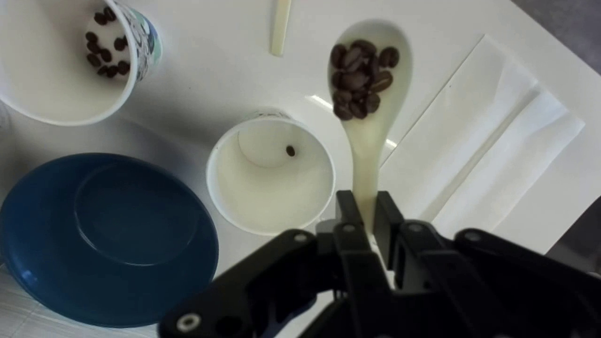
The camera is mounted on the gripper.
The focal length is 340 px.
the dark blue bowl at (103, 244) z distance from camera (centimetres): 36.6
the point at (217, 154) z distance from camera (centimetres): 22.9
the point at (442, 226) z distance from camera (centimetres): 40.4
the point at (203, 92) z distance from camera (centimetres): 32.2
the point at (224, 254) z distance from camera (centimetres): 39.3
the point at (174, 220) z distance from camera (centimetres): 36.4
